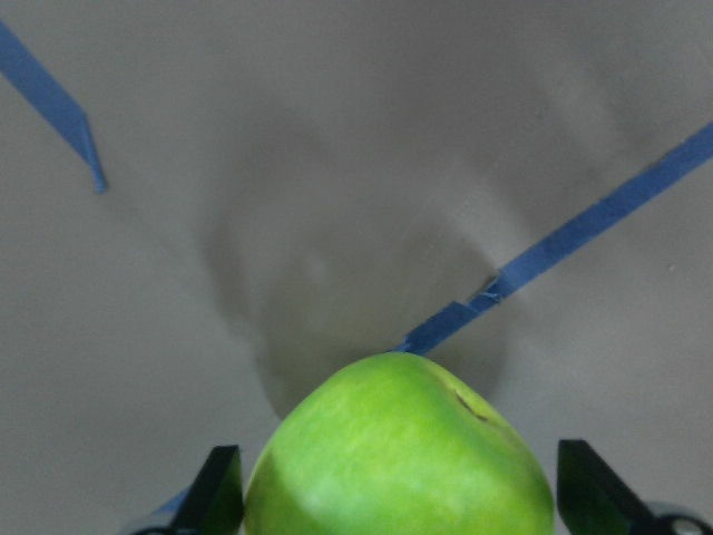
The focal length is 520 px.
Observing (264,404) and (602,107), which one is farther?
(264,404)

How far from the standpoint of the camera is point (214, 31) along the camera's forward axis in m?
0.134

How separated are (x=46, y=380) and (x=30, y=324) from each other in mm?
20

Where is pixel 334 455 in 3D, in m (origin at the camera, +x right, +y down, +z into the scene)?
(-0.006, 0.047, 0.131)

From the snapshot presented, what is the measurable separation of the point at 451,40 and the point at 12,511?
217mm

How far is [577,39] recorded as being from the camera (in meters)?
0.138

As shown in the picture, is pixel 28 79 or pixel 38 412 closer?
pixel 28 79

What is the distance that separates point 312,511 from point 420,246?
0.259ft

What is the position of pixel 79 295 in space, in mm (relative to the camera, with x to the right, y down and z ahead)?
(-86, 8, 159)

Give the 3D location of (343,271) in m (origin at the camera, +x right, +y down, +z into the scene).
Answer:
(-0.004, 0.001, 0.159)

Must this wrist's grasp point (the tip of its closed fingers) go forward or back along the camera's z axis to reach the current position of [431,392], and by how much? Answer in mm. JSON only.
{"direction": "back", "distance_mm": 18}

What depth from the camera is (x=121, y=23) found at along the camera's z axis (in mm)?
133

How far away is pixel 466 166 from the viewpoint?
0.489ft

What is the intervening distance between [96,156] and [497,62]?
113mm

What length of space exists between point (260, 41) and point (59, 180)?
0.069m

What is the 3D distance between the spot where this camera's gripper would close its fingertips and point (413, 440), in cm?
3.4

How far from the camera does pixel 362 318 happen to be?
16.5 cm

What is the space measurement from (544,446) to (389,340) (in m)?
0.072

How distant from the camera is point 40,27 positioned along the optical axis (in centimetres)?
13.2

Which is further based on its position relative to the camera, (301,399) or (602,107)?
(301,399)

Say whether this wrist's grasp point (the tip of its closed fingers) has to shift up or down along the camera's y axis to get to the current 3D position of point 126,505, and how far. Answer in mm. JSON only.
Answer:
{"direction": "down", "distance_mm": 28}

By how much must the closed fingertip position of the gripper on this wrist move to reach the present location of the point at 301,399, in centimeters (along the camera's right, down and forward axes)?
(-3.1, -1.4, 1.4)

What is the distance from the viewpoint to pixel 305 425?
141 mm

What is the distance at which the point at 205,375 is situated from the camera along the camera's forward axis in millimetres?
170

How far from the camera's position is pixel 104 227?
0.497 ft
